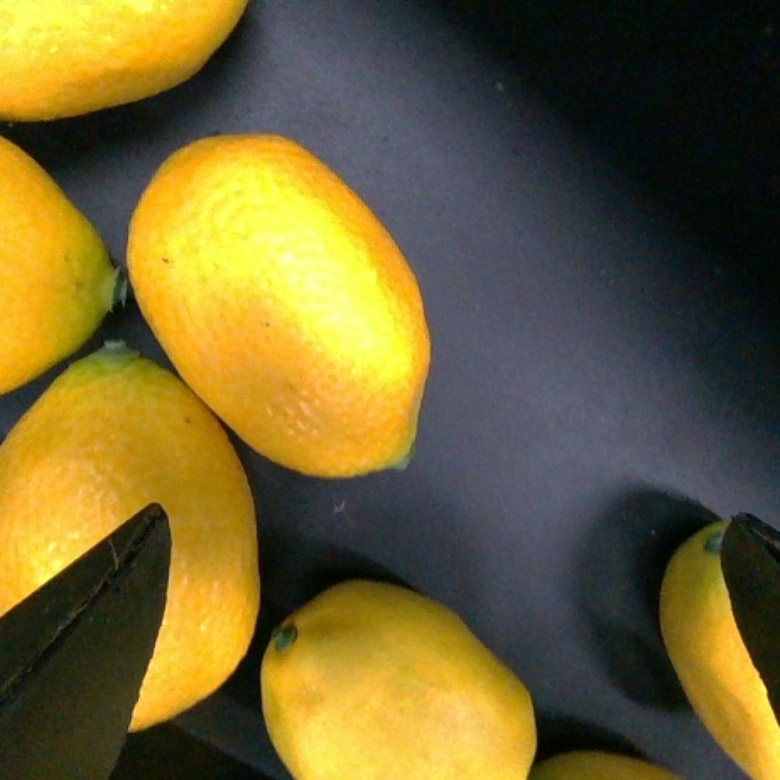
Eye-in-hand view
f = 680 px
The real width of the lemon located at column 281, row 299 is roughly 0.050 m.
The span of the lemon located at column 281, row 299 along its longest direction is 0.076 m.
